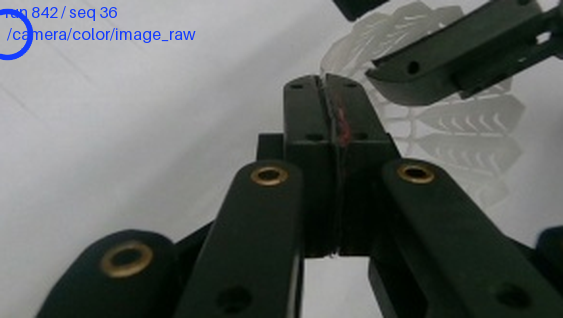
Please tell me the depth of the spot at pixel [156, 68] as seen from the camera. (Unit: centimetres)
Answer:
21.7cm
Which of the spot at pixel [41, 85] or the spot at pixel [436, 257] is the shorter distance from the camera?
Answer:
the spot at pixel [436, 257]
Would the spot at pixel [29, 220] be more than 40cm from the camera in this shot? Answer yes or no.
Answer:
no
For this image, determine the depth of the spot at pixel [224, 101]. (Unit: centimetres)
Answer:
21.7cm
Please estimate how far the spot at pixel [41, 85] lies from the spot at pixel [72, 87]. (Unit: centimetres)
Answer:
1.3cm
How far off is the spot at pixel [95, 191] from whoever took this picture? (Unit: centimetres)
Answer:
18.5cm
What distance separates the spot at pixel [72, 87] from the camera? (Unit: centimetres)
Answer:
20.3cm
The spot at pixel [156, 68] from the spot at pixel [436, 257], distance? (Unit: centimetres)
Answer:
19.1cm
